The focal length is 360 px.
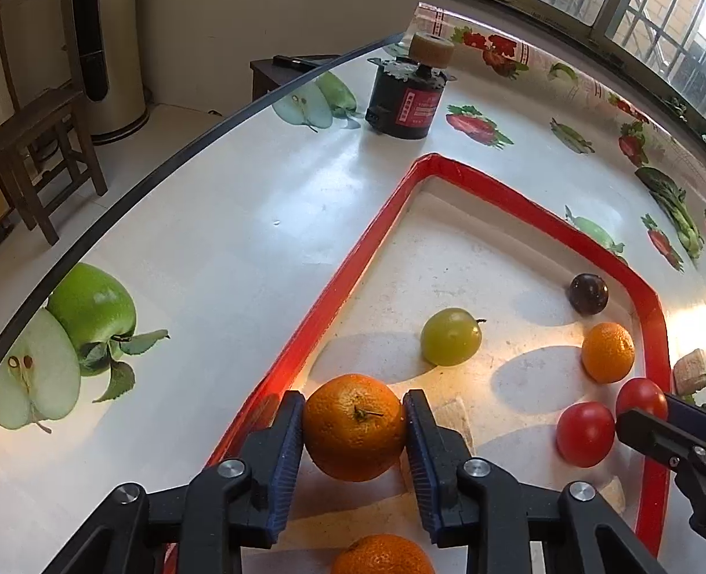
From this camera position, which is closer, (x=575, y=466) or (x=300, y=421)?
(x=300, y=421)

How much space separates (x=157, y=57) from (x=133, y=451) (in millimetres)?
2025

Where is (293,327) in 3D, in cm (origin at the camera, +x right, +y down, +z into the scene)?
(-2.8, 1.9, 16.3)

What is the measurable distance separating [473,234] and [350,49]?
131.0cm

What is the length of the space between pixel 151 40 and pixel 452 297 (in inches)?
79.58

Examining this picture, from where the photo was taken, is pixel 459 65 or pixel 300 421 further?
pixel 459 65

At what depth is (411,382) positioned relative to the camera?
0.155 meters

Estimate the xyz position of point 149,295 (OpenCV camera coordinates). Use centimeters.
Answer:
(-9.7, 0.3, 15.0)

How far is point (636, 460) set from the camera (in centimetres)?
14.7

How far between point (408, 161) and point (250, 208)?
0.133 meters

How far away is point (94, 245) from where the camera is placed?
5.53 inches

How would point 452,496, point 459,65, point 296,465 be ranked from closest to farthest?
1. point 452,496
2. point 296,465
3. point 459,65

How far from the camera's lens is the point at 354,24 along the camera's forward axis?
3.569ft

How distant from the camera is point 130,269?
0.149 meters

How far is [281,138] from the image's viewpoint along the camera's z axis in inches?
9.06

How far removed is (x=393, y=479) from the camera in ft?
0.420

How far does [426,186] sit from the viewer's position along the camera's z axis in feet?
0.760

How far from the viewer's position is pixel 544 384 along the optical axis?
16.6cm

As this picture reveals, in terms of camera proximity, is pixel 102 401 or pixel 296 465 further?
pixel 102 401

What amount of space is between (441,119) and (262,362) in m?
0.299

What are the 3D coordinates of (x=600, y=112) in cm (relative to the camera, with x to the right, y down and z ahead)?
(40.5, -29.5, 43.1)

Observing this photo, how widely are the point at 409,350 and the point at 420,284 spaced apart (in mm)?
42

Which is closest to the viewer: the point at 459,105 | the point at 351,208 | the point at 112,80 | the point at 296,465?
the point at 296,465
